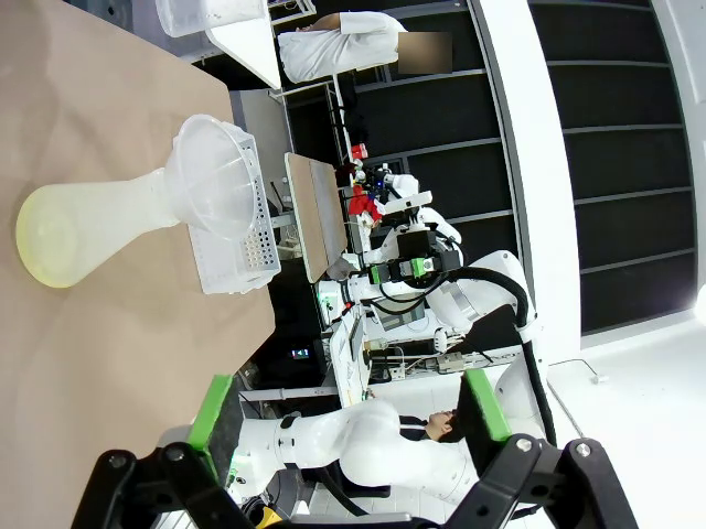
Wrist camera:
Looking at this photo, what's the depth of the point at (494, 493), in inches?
Approximately 3.4 inches.
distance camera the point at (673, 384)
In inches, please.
Approximately 119.8 inches.
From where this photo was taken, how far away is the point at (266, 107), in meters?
Approximately 4.096 meters.
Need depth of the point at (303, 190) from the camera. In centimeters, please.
Approximately 190.7 centimeters.
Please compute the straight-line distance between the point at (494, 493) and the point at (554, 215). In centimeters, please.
Approximately 477.1 centimeters.
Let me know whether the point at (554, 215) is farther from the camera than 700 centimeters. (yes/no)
No.
